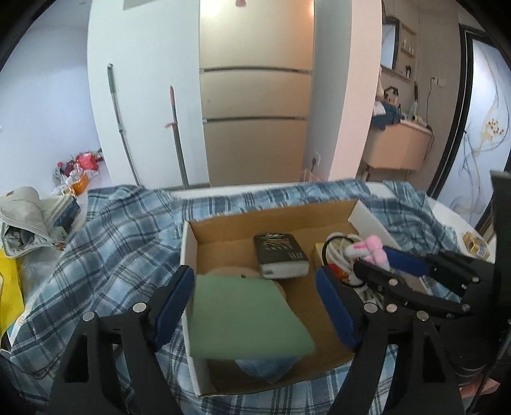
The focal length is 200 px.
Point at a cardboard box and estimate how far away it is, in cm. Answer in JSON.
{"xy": [271, 214], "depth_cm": 23.8}
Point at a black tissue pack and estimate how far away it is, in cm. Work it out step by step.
Pixel: (281, 255)
Edges: (256, 258), (303, 252)
Apparent size = √((303 − 256)² + (258 − 252)²) = 47 px
Physical size ≈ 4.6 cm
Depth = focal length × physical size / apparent size = 200 × 4.6 / 47 = 19.6 cm
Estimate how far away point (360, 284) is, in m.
0.153
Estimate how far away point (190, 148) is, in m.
1.374
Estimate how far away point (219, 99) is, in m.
0.762
